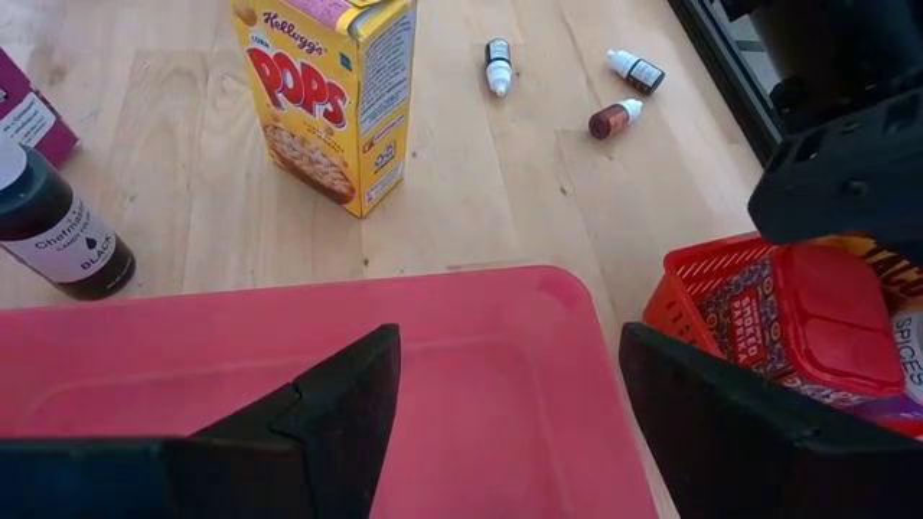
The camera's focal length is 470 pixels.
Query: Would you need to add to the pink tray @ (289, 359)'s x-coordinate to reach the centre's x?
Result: yes
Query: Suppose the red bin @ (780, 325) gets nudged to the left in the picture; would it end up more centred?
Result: yes
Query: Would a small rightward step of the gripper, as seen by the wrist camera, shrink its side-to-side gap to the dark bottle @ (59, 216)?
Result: no
